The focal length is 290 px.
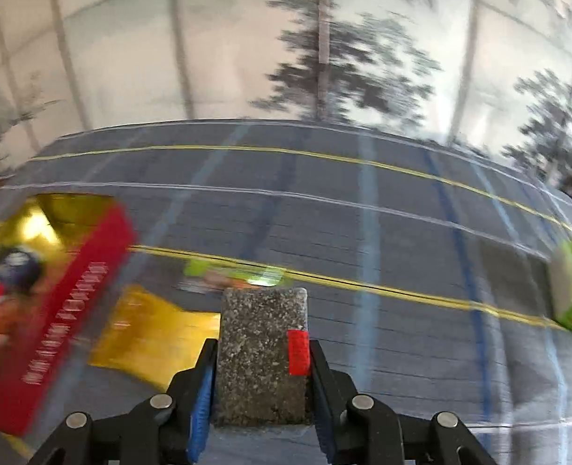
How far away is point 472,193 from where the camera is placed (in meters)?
0.349

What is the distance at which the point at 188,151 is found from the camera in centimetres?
41.0

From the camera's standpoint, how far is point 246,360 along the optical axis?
0.093m

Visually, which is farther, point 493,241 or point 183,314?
point 493,241

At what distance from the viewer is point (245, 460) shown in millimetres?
126

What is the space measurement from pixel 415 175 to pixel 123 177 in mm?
410

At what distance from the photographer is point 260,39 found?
767 mm

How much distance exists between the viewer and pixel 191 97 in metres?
0.950

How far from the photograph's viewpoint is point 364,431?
0.200 feet

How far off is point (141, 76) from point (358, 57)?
0.766 metres

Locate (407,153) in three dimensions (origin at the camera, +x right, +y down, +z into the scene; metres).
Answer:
(0.194, -0.128, 0.419)

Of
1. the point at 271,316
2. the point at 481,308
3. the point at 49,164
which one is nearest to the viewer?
the point at 271,316

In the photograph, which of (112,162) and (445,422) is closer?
(445,422)

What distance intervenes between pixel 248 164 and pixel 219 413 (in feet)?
1.077

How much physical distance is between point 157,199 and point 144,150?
0.170 metres

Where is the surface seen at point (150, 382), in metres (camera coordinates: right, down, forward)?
(-0.085, 0.093, 0.149)

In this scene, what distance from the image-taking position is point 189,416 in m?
0.062
